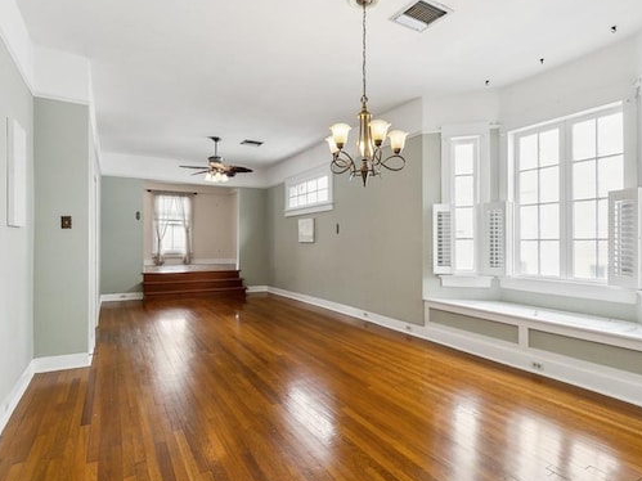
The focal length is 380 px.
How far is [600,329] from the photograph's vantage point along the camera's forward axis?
3183 millimetres

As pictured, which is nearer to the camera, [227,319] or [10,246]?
[10,246]

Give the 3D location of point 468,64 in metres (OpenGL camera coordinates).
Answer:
(1.54, 1.83, -3.98)

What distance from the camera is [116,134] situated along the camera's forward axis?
6470 mm

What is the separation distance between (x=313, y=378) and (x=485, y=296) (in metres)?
2.45

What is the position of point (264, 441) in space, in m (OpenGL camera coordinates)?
(-0.35, -1.24, -2.37)

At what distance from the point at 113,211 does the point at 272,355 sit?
557 centimetres

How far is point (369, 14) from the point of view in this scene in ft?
9.99

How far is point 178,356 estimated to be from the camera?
4084 mm

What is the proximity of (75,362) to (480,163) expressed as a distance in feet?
16.0

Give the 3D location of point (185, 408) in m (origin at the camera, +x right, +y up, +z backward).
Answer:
(-1.00, -1.24, -2.84)

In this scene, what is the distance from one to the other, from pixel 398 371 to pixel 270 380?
1.21 metres

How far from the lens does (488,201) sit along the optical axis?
4.58 metres

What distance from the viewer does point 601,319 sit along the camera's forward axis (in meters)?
3.58

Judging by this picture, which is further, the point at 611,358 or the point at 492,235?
the point at 492,235

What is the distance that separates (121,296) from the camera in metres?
7.90

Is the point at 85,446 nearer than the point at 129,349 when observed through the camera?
Yes

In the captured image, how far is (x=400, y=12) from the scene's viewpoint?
3006 mm

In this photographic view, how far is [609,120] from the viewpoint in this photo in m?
3.67

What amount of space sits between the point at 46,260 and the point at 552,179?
5168mm

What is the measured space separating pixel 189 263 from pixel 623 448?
11262 mm

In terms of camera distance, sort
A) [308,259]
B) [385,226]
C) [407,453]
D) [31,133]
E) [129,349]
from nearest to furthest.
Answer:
[407,453] < [31,133] < [129,349] < [385,226] < [308,259]

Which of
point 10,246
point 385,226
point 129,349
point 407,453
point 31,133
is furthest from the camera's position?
point 385,226
